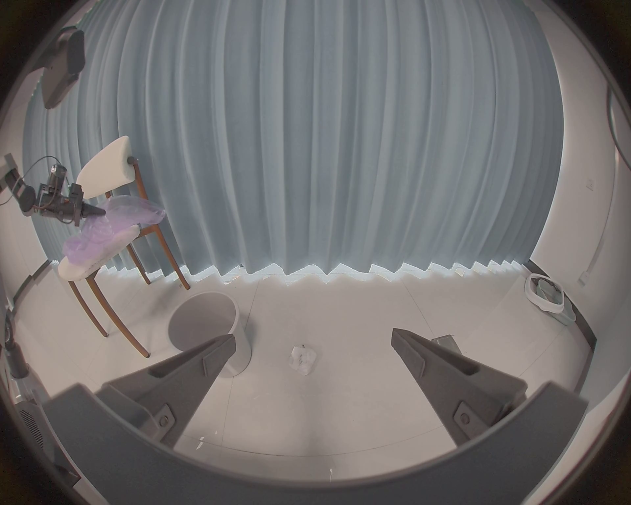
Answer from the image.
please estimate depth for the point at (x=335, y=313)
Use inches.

27.7

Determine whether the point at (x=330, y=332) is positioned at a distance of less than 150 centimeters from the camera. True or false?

True

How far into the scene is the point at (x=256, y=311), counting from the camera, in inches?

27.8

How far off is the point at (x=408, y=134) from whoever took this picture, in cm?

53.0

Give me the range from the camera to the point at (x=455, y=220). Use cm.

72.1

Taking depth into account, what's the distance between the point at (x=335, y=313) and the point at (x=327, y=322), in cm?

5.4

